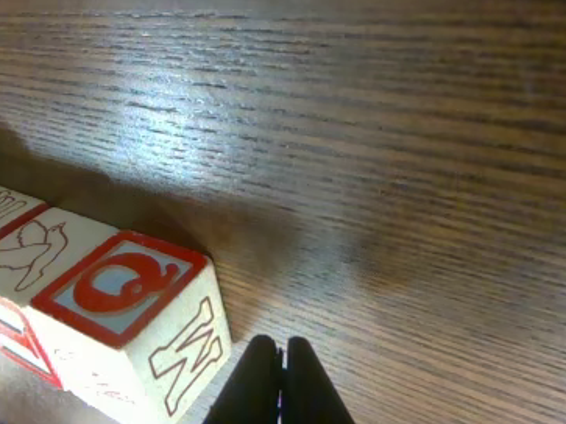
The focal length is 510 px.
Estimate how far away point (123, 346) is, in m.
0.09
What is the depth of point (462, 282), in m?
0.08
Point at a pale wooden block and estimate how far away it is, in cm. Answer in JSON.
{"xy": [145, 354], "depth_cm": 9.9}
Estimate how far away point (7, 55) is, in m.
0.12
